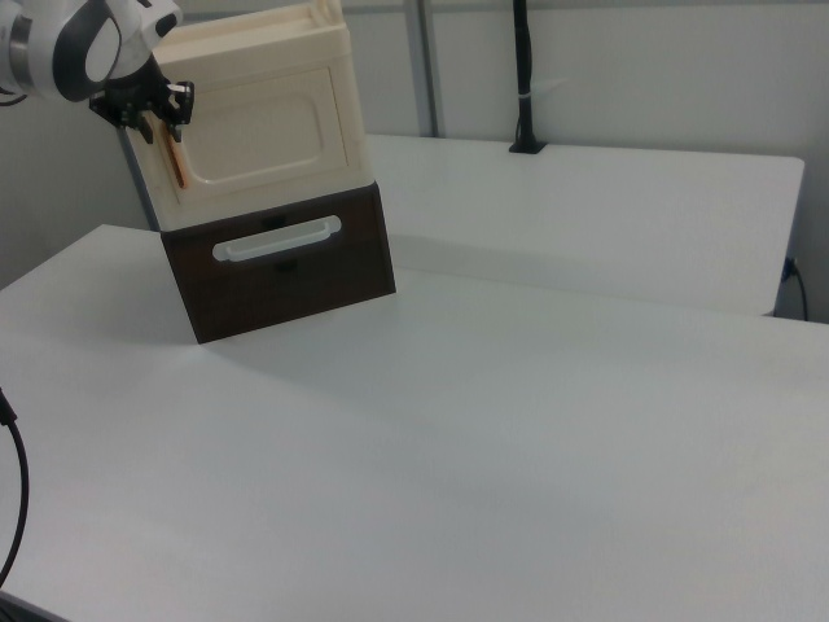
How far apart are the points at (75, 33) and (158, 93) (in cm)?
22.5
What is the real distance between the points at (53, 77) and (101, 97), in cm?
23.9
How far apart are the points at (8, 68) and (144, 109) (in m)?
0.26
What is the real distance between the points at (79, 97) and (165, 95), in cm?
20.0
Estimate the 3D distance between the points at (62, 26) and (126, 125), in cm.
29.4
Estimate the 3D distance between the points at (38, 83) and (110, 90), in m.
0.17
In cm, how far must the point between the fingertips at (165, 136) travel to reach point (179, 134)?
2.9
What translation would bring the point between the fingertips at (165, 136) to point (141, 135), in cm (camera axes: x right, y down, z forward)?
-2.7, 0.2, -1.9
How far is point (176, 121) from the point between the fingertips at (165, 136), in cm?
5.3
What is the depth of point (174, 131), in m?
1.09
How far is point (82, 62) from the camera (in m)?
0.80
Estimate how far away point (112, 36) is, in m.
0.84
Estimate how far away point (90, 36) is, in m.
0.80
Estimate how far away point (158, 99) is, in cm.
102.7
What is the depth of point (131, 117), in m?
1.05
